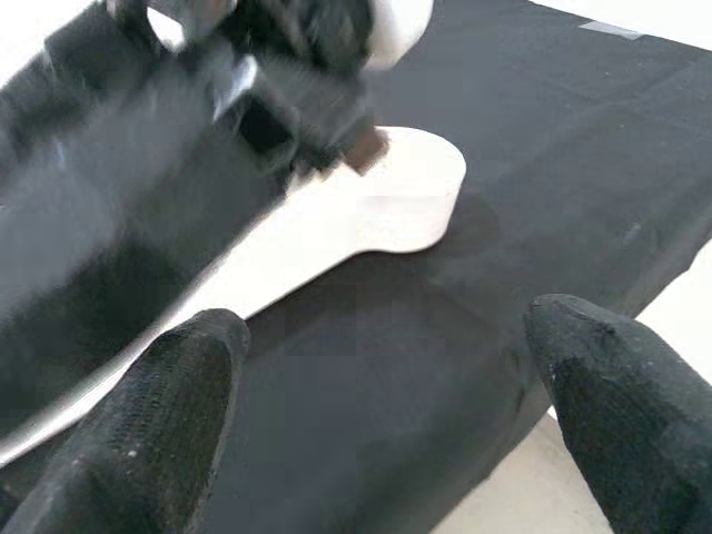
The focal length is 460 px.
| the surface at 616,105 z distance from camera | 38 centimeters. |
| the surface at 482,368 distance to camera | 21 centimeters. |
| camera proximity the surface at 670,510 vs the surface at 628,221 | The surface at 670,510. |
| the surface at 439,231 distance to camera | 26 centimeters. |
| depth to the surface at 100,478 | 6 centimeters. |
